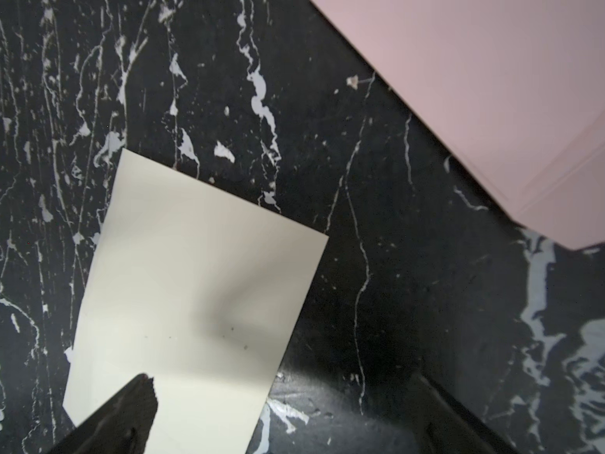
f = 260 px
The side of the image the paper at 203,266 must move toward to reach the pink envelope is the right.
Considering only the image's vertical axis, the way the paper at 203,266 lies from the pink envelope is down.
